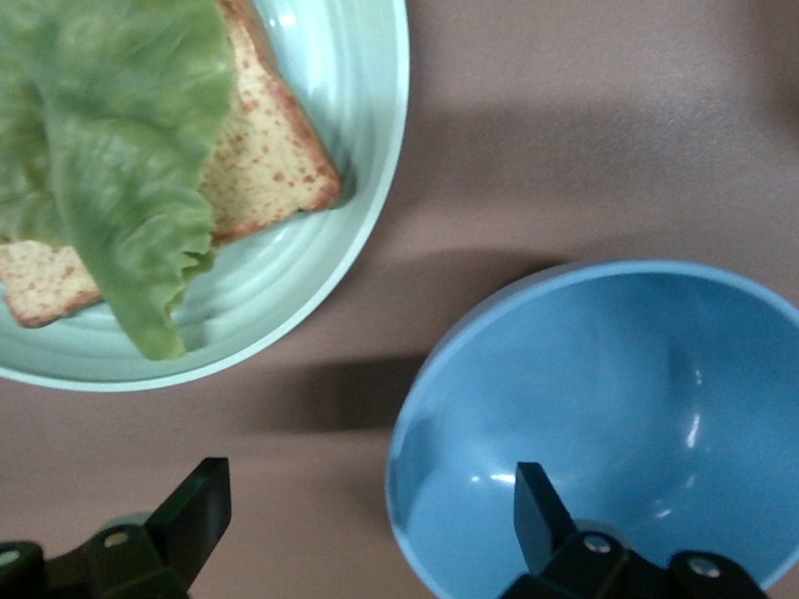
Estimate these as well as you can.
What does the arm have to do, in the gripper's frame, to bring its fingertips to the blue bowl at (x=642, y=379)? 0.103 meters to the right, 0.031 meters up, 0.025 meters forward
